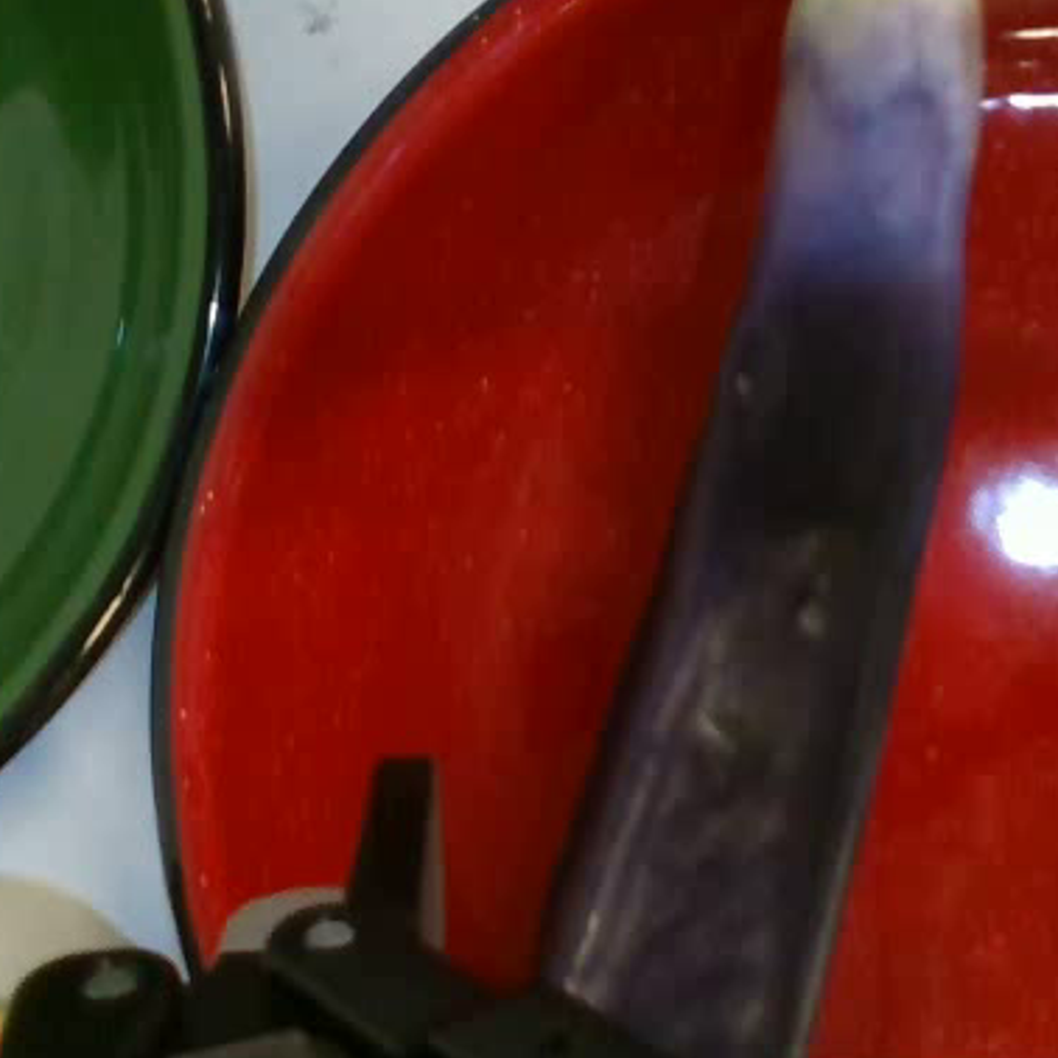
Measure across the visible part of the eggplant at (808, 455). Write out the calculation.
Physical span ≈ 3.1 cm
Edges: (706, 428), (936, 490)
Apparent span = √((936 - 706)² + (490 - 428)²) = 238 px
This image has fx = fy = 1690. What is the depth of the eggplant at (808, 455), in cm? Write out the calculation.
Depth = focal length × physical span / apparent span = 1690 × 3.1 / 238 = 22.0 cm
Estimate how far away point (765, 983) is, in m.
0.221
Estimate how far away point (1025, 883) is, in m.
0.251
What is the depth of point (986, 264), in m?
0.250
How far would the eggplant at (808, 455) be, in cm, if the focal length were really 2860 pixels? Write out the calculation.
Depth = focal length × physical span / apparent span = 2860 × 3.1 / 238 = 37.3 cm
